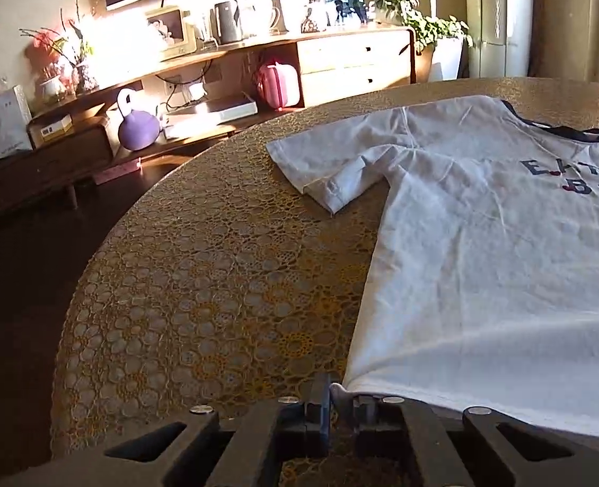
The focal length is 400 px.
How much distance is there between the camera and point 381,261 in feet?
0.756

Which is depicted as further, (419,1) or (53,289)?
(419,1)

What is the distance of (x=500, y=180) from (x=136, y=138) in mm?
1559

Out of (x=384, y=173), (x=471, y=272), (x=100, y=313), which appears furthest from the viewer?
(x=384, y=173)

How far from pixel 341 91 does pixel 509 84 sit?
1.100 meters

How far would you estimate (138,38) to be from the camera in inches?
62.18

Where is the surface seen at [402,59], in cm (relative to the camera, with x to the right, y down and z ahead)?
(44.2, -84.2, 162.6)

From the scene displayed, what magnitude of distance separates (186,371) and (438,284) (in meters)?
0.150

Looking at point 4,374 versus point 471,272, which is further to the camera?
point 4,374

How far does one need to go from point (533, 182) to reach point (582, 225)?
6.8 cm

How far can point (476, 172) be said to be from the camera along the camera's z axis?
32.6cm

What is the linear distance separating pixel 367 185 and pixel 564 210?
173mm

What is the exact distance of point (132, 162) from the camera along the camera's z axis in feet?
5.858

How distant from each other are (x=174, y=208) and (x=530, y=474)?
0.372 m

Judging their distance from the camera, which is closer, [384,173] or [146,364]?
[146,364]

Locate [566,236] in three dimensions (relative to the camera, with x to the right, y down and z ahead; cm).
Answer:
(18.4, -1.0, 23.2)

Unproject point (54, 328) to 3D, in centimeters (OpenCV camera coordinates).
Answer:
(-76.1, 23.6, 103.7)

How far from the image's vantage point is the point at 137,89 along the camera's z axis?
156.8cm

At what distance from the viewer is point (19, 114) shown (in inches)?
50.91

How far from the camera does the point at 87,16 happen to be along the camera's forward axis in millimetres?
1446

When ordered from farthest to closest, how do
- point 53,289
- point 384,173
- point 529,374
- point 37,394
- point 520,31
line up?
point 520,31 → point 53,289 → point 37,394 → point 384,173 → point 529,374

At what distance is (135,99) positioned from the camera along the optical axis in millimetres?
1559

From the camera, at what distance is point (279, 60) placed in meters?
1.607
